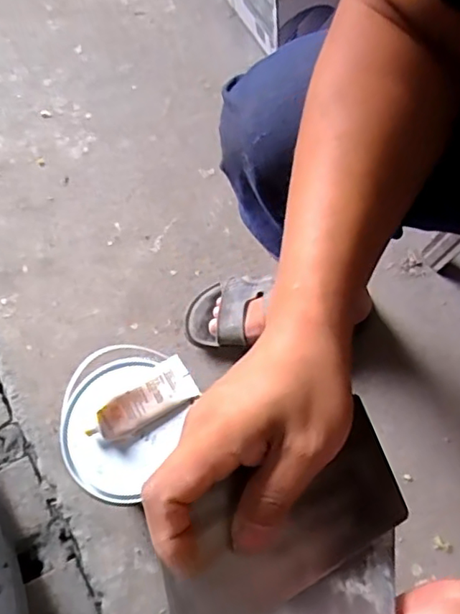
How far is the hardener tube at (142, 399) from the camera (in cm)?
63.0
